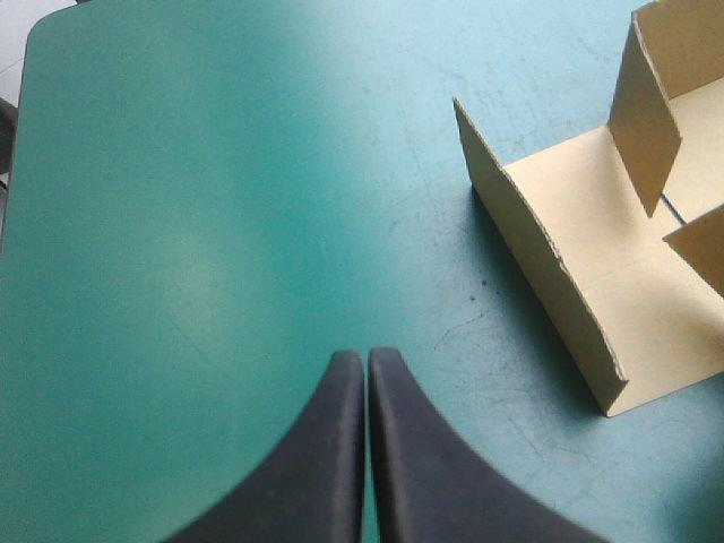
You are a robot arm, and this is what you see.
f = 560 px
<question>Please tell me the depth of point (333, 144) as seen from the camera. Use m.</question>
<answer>0.459 metres</answer>
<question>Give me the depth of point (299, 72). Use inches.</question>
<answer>19.9 inches</answer>
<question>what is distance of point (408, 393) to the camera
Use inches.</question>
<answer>3.7 inches</answer>
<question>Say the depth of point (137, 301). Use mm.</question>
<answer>429 millimetres</answer>
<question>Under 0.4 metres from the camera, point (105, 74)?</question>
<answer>no</answer>
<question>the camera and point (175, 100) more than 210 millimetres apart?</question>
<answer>yes</answer>
